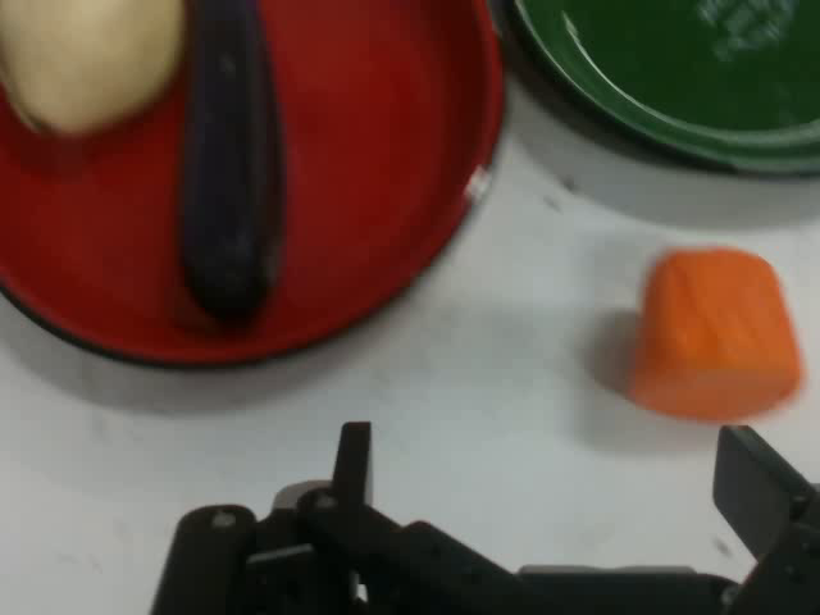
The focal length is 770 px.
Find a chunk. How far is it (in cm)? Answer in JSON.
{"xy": [711, 333], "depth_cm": 25.8}
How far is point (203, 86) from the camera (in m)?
0.33
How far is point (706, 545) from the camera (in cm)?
29.2
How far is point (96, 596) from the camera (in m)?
0.30
